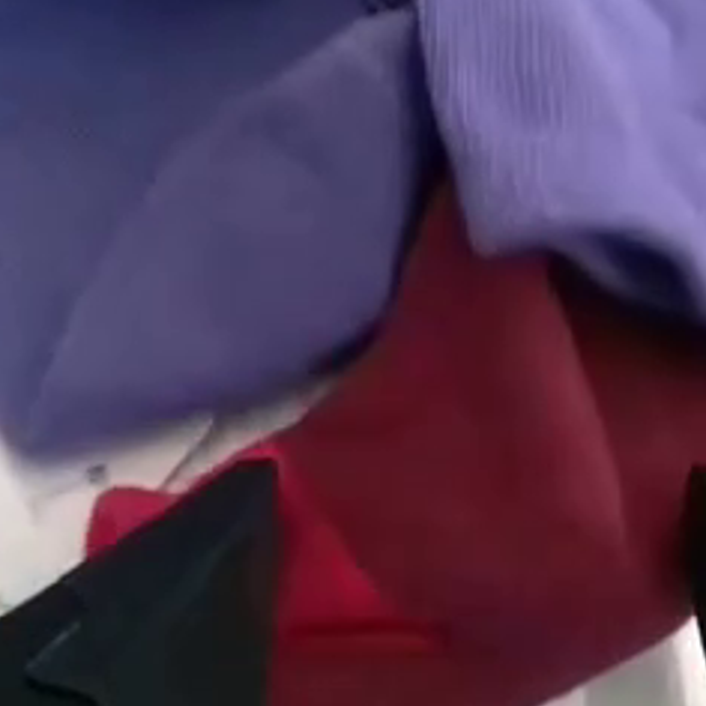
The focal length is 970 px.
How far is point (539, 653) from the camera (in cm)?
10.3
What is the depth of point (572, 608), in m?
0.101
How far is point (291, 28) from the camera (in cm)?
12.6
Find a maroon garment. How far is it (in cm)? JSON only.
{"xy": [480, 507], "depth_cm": 10.4}
